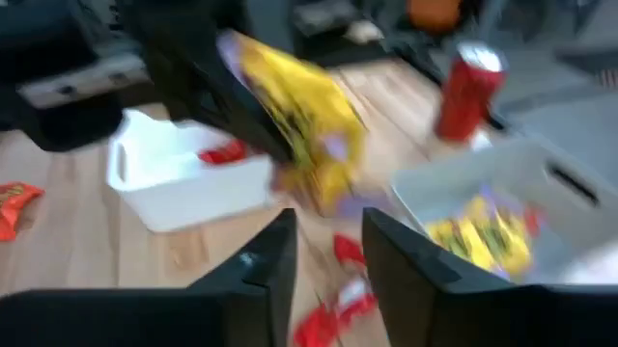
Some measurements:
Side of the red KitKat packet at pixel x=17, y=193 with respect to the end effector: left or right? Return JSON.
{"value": "left"}
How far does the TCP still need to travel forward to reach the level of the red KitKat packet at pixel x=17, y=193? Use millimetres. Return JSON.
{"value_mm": 226}
